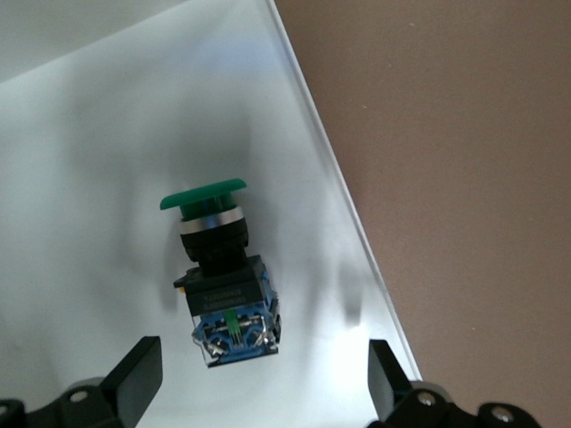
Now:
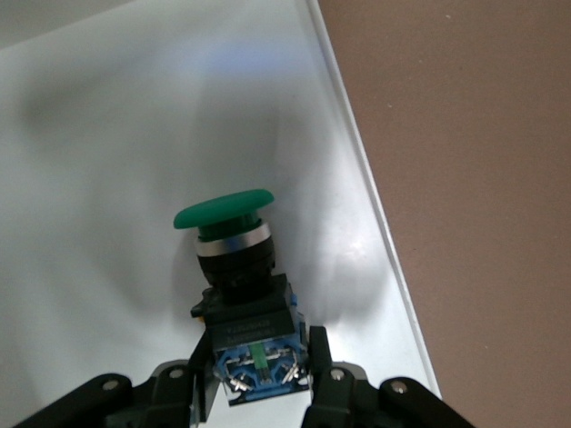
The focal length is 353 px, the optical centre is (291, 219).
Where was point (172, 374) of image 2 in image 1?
on the gripper
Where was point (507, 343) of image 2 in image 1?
[478, 318]
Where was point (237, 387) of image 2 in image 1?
[215, 351]
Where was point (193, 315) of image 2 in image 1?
[175, 286]
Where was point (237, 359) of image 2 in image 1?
[214, 325]
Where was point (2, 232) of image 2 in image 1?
[15, 230]
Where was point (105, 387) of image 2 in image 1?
on the gripper
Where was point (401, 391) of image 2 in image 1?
on the gripper
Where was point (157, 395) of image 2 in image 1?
on the gripper
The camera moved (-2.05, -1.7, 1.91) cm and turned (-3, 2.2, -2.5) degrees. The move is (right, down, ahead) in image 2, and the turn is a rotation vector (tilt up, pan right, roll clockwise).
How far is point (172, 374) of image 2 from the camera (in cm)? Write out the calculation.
Match in image 1: it moves with the camera, so can't triangulate
Estimated depth ≈ 11.6 cm
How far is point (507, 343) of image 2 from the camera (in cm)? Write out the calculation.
Match in image 1: (478, 318)
Lens distortion: small
Corrected for the turn = (478, 318) rotated by (3, -2.2, 2.5) degrees = (455, 304)
Disparity in x = 455 - 507 = -52 px
Pixels from centre = 455 - 291 = 164 px
Depth = (focal length * move right - pixels from centre * move ahead) / disparity = (353 * (-2.05) - 164 * 1.91) / (-52) = (-723.65 - 313.24) / (-52) = -1036.89 / (-52) = 19.9 cm
